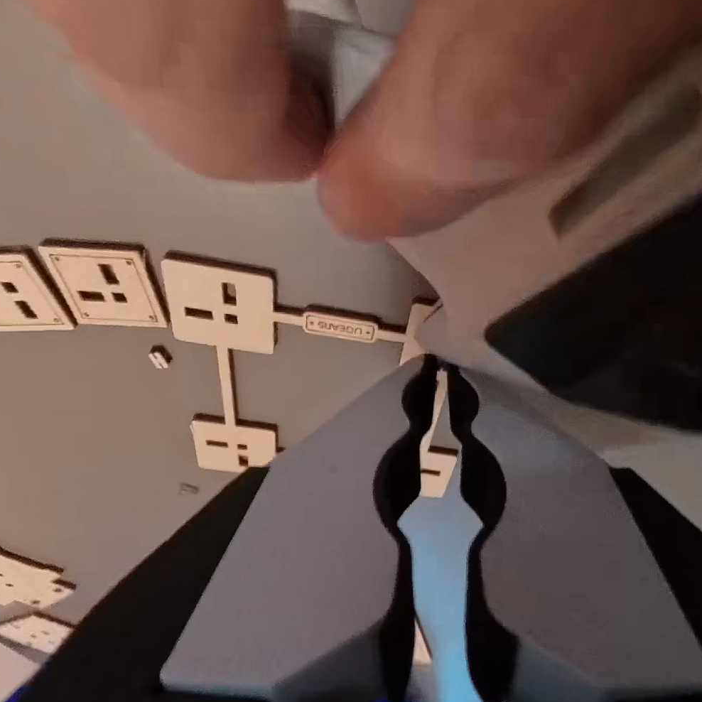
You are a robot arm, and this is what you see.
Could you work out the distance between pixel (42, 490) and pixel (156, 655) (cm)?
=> Measured point to point, pixel (42, 490) and pixel (156, 655) are 18.4 cm apart.
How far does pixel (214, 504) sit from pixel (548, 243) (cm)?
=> Straight-line distance, pixel (548, 243) to pixel (214, 504): 6.3 cm.
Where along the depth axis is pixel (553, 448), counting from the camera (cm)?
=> In this image, the depth of pixel (553, 448) is roughly 9.5 cm.
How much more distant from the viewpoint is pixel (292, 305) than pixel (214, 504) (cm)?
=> Pixel (292, 305) is farther from the camera than pixel (214, 504) by 6.1 cm.
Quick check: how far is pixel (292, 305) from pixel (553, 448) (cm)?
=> Taking depth into account, pixel (292, 305) and pixel (553, 448) are 8.0 cm apart.
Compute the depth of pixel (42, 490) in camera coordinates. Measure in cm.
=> Pixel (42, 490) appears at a camera distance of 22.8 cm.
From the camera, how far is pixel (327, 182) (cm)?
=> Pixel (327, 182) lies at roughly 7.8 cm from the camera.
